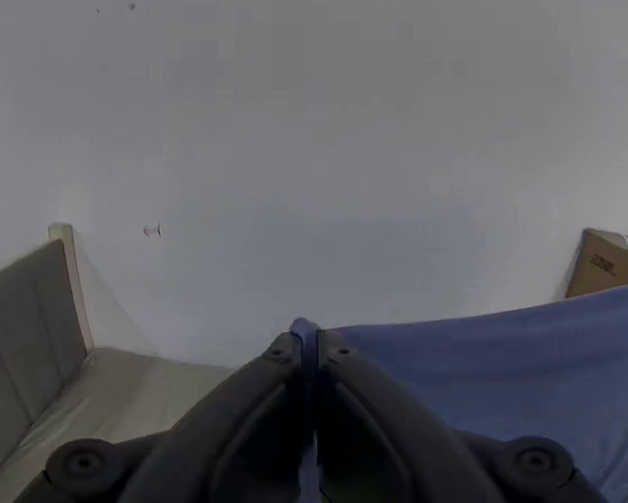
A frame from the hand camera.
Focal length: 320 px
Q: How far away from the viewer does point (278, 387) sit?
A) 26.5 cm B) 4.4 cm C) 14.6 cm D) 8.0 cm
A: D
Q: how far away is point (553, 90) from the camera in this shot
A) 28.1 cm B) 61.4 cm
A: B
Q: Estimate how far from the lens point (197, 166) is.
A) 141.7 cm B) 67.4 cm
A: B
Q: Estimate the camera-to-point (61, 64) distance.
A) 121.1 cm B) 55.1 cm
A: B
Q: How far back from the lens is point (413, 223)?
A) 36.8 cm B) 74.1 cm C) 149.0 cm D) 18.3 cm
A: B
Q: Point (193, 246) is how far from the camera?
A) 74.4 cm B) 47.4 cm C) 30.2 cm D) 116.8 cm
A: A
